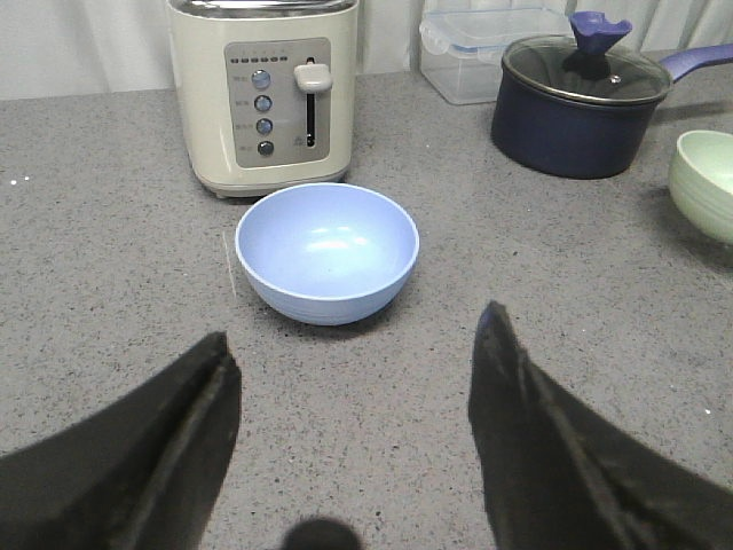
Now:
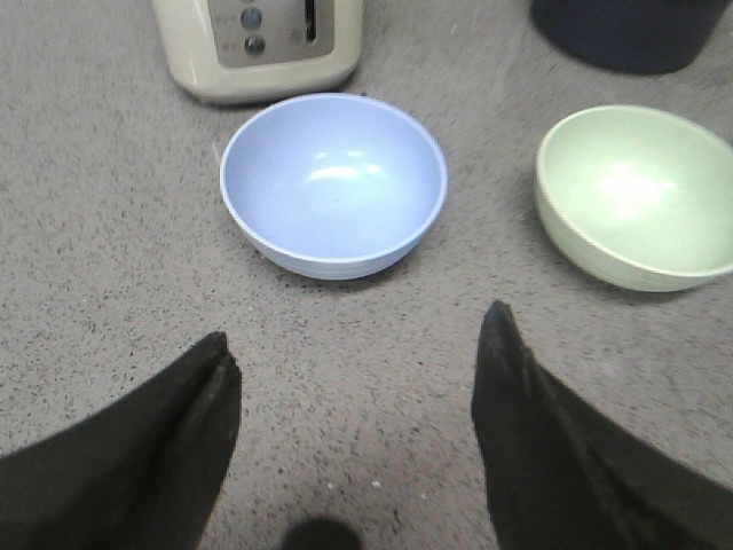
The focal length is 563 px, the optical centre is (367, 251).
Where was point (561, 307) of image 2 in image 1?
hidden
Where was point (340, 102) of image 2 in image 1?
[332, 189]
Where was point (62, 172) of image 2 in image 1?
[98, 249]
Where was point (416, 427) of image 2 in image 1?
[396, 446]
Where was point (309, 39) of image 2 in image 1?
[309, 145]
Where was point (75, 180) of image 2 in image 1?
[109, 255]
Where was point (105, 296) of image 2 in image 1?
[130, 343]
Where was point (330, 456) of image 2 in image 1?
[321, 468]
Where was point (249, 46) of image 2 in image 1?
[261, 148]
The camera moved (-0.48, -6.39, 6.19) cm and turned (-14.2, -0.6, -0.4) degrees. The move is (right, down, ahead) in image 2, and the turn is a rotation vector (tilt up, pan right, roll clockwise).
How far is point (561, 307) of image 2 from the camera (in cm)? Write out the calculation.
In image 1: hidden, so can't triangulate
Estimated depth ≈ 35.2 cm
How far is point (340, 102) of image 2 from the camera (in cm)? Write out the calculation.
In image 1: (332, 189)
Lens distortion: small
Corrected for the turn = (332, 189) rotated by (14.2, 0.6, 0.4) degrees = (337, 41)
Shift in y = 41 − 102 = -61 px
Pixels from centre = 41 − 251 = -210 px
Depth = (focal length × move down − pixels from centre × move ahead) / shift = (563 × (-6.39) − (-210) × 6.19) / (-61) = (-3597.57 − (-1299.9)) / (-61) = -2297.67 / (-61) = 37.7 cm
